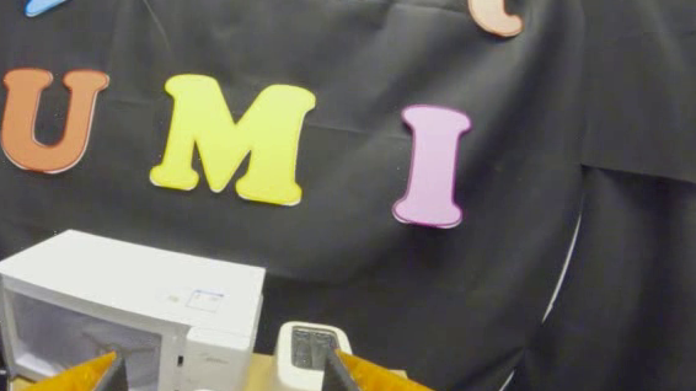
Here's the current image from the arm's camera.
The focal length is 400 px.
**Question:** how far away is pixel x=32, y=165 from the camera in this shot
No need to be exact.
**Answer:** about 72 cm

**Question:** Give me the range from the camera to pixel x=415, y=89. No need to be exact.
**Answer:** about 91 cm

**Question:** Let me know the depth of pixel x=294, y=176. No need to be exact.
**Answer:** about 89 cm

